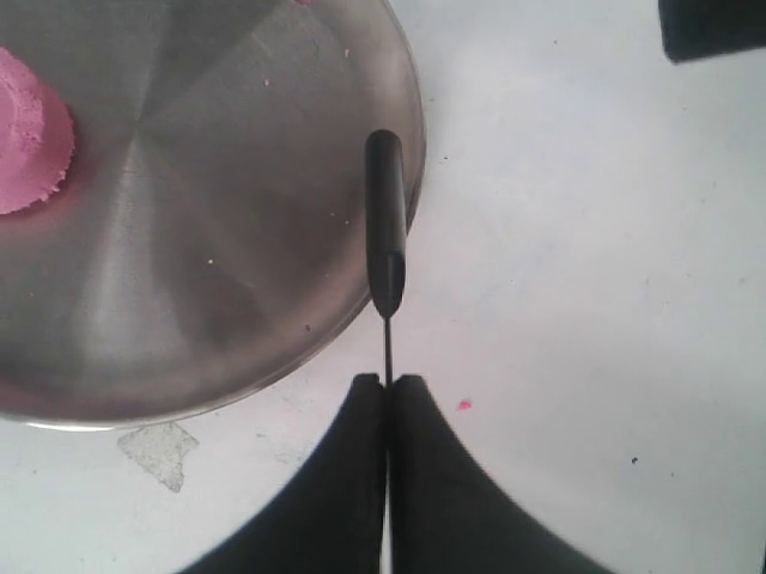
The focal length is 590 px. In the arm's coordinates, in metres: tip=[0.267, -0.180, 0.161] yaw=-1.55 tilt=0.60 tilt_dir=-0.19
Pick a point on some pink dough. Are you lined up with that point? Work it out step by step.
Pink dough: pixel (36, 122)
Spot straight below the gripper: (338, 405)
Offset right in the image ≈ -0.121 m
Offset up in the image ≈ 0.107 m
Image right, in the arm's axes = (cos(yaw), sin(yaw)) = (cos(-1.55), sin(-1.55)) = (0.021, -1.000)
Image up, in the arm's axes = (-sin(yaw), cos(yaw)) = (1.000, 0.021)
Move = offset right * image right + offset up * image up = -0.121 * (0.021, -1.000) + 0.107 * (1.000, 0.021) = (0.104, 0.123) m
Goal = tip + move = (0.267, -0.180) + (0.104, 0.123) = (0.371, -0.057) m
Distance to move = sqrt(0.104^2 + 0.123^2) = 0.161 m
Lined up (within 0.02 m)? 0.161 >= 0.02, so no
